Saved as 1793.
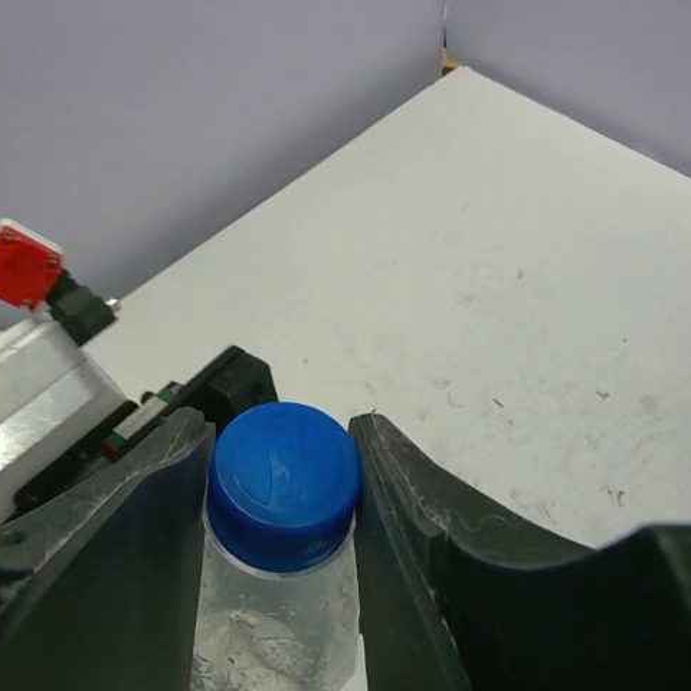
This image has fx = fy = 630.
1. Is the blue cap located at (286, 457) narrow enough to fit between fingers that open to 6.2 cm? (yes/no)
yes
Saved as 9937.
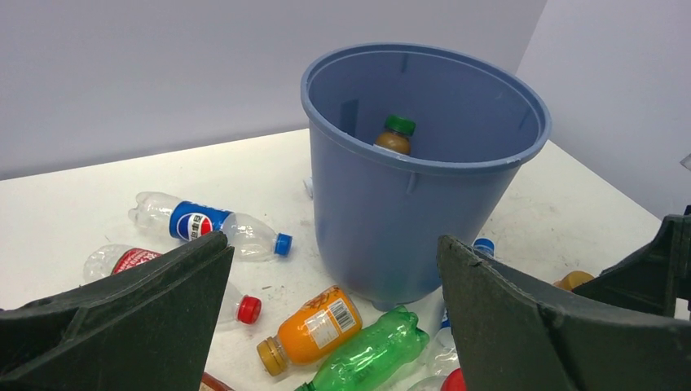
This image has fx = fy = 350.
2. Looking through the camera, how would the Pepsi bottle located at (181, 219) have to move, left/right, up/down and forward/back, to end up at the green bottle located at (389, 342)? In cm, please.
right by 28 cm; down by 13 cm; back by 10 cm
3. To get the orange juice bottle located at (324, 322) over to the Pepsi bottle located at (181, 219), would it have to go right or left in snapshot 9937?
left
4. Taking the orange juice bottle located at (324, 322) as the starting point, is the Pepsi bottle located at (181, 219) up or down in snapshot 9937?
up
